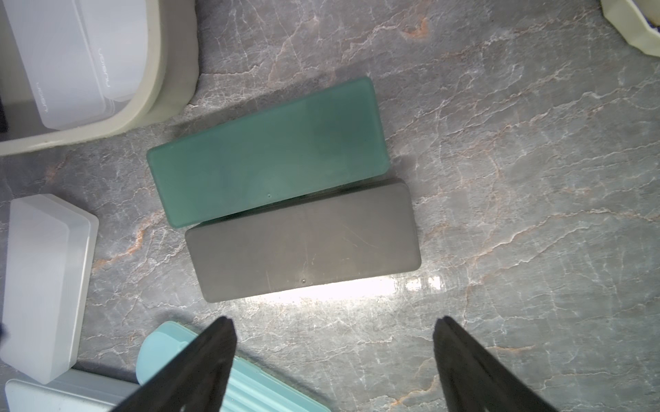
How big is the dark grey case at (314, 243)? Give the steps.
True size ≈ 18.8 cm
Edges: (195, 269), (414, 223)
Size in pixels = √((414 − 195)² + (269 − 223)²) = 224 px
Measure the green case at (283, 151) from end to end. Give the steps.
True size ≈ 18.7 cm
Edges: (157, 190), (380, 123)
Size in pixels = √((380 − 157)² + (190 − 123)²) = 233 px
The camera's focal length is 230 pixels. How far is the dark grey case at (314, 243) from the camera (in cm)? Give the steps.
Depth = focal length × true size / size in pixels = 230 × 18.8 / 224 = 19.3 cm
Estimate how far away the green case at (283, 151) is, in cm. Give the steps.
Depth = focal length × true size / size in pixels = 230 × 18.7 / 233 = 18.5 cm
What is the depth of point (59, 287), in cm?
25.8
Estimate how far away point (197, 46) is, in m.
0.188
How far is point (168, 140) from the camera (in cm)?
21.5
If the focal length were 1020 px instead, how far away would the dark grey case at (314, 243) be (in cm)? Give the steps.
Depth = focal length × true size / size in pixels = 1020 × 18.8 / 224 = 85.6 cm
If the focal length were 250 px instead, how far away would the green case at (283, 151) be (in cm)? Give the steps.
Depth = focal length × true size / size in pixels = 250 × 18.7 / 233 = 20.1 cm
